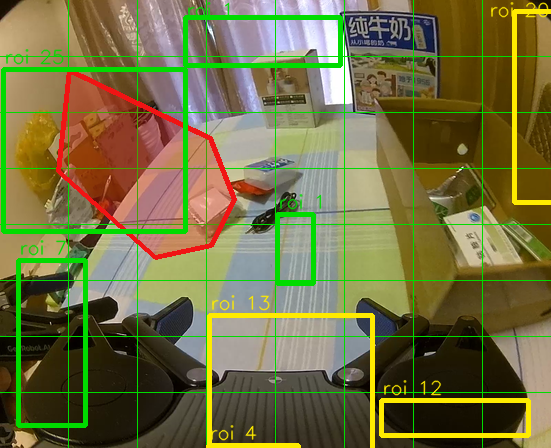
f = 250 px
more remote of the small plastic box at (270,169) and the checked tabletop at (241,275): The small plastic box
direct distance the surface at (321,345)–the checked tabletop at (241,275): 14 centimetres
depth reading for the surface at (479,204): 28 centimetres
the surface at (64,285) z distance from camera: 20 centimetres
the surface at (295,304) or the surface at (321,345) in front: The surface at (321,345)
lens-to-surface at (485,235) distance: 22 centimetres
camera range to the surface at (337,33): 102 centimetres
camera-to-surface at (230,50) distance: 116 centimetres
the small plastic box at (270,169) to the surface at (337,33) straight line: 122 centimetres
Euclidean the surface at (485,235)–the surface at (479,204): 9 centimetres
